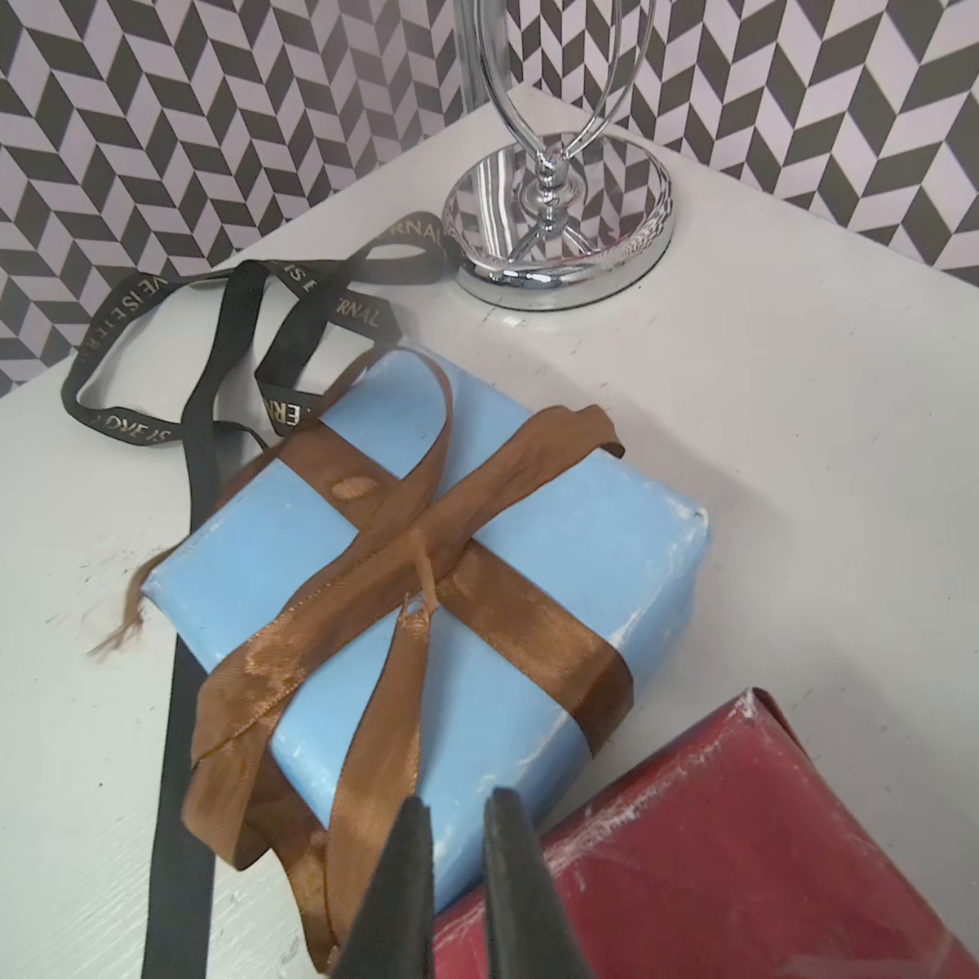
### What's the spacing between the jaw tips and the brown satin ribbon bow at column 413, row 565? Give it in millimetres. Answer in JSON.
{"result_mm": 84}

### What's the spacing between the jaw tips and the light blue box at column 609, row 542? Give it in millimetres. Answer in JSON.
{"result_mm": 101}

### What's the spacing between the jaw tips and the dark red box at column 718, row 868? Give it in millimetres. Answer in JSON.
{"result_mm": 70}

